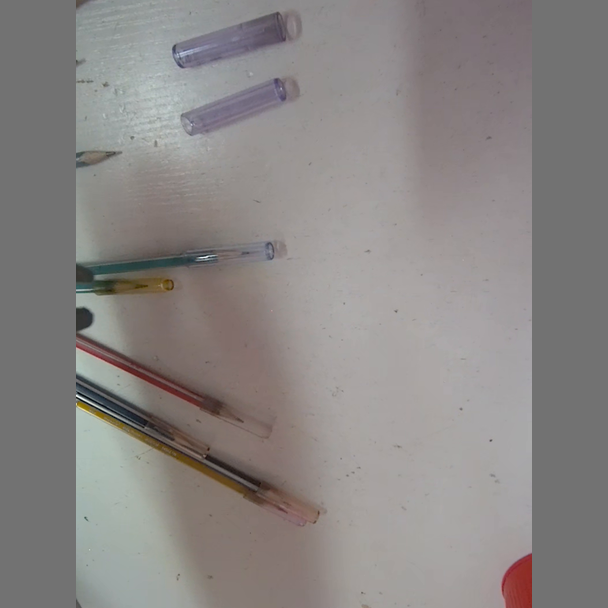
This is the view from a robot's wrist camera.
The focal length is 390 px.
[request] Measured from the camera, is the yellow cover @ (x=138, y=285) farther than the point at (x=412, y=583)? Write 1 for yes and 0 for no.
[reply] 0
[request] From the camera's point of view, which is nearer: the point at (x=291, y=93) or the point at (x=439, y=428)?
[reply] The point at (x=291, y=93).
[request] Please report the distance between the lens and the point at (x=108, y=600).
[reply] 435 mm.
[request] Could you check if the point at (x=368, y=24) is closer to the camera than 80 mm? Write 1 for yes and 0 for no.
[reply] 0
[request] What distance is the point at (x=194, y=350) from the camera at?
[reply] 247 mm.
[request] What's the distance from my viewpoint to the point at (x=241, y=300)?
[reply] 223 mm.
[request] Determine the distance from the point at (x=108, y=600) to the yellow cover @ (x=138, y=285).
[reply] 418 mm.
